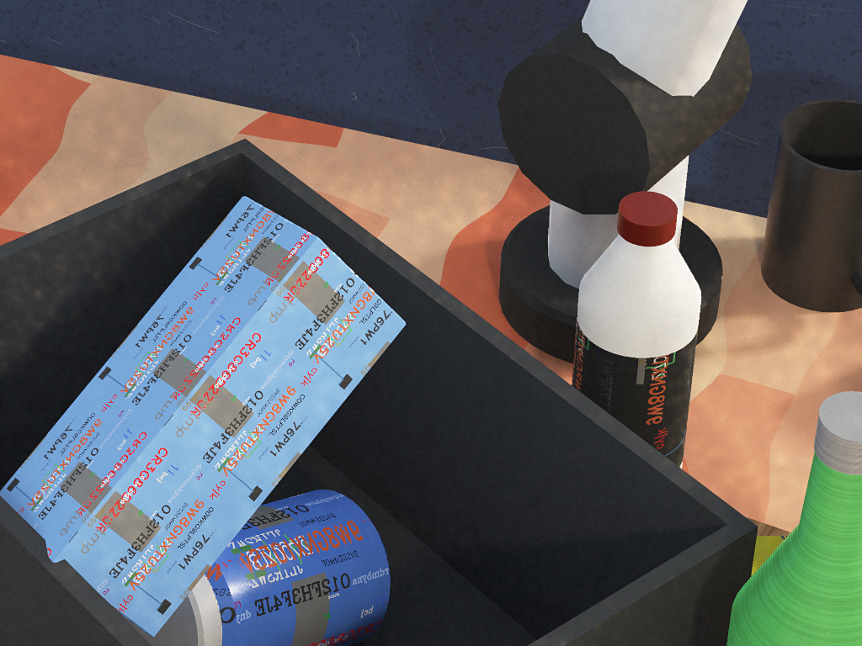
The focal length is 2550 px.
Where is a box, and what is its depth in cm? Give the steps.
Position in the image: (201, 412)
Opposite edges: (74, 567), (330, 250)
Span in the image = √((330 − 74)² + (567 − 250)²) = 407 px
Physical span ≈ 17.8 cm
Depth = focal length × physical span / span in the image = 2550 × 17.8 / 407 = 111.5 cm
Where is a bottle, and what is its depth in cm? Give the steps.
Position in the image: (641, 326)
Opposite edges: (576, 319), (697, 333)
Span in the image = √((697 − 576)² + (333 − 319)²) = 122 px
Physical span ≈ 6.3 cm
Depth = focal length × physical span / span in the image = 2550 × 6.3 / 122 = 131.7 cm
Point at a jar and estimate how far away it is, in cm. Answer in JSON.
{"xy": [289, 580], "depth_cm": 121.2}
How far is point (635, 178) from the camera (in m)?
1.38
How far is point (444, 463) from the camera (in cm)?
130.3
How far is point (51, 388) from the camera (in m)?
1.34
